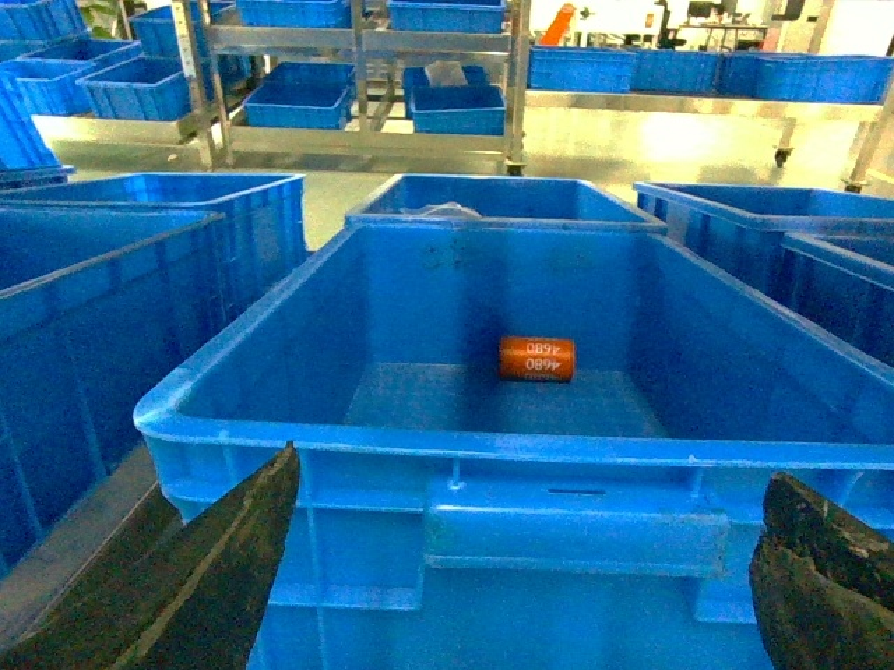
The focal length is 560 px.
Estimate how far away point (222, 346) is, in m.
0.258
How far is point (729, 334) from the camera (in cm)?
39.4
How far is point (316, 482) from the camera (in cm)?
19.6
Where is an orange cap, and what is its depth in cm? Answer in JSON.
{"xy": [535, 358], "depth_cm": 57.7}
